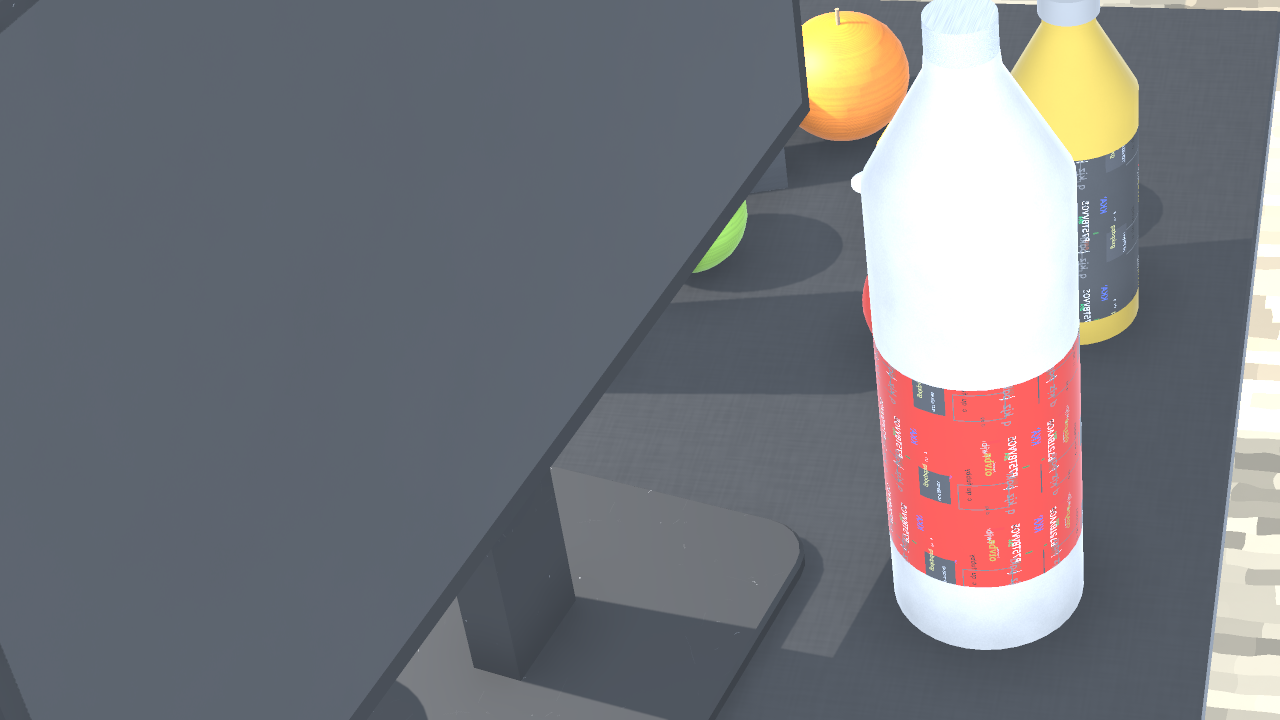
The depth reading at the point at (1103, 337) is 1296 mm.
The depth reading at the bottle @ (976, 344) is 1026 mm.
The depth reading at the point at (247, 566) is 902 mm.
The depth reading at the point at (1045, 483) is 1084 mm.
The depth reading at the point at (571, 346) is 1103 mm.
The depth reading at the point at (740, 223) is 1361 mm.
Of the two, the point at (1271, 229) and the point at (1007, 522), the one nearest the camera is the point at (1007, 522).
